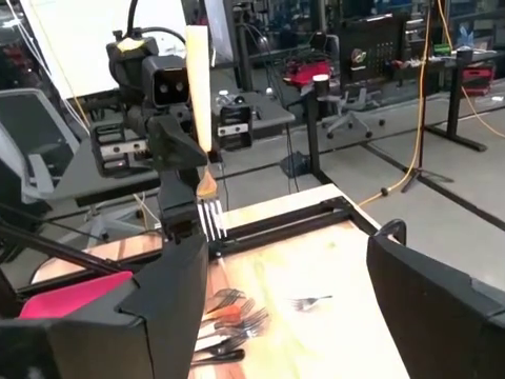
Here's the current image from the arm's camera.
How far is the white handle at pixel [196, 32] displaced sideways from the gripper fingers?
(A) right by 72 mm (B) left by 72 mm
(B)
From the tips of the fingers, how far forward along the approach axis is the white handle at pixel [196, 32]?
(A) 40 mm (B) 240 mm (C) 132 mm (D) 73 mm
(B)
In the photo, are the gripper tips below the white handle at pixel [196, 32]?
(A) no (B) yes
(B)
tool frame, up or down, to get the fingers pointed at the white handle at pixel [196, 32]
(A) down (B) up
(B)
